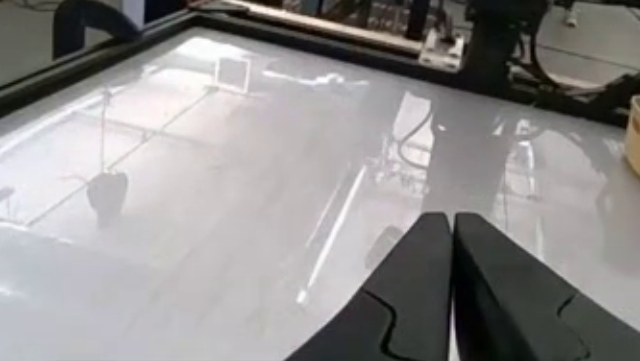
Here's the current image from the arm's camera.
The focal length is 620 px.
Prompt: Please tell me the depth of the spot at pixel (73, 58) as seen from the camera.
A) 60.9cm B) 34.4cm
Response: A) 60.9cm

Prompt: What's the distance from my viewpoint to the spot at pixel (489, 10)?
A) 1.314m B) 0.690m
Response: B) 0.690m

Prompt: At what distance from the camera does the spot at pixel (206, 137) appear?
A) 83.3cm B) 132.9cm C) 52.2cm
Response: C) 52.2cm

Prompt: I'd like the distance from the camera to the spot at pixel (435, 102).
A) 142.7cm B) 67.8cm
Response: B) 67.8cm

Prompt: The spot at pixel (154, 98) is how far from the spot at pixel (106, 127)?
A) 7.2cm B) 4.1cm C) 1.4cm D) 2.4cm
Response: A) 7.2cm

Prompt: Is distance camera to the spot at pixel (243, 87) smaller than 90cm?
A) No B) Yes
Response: B) Yes

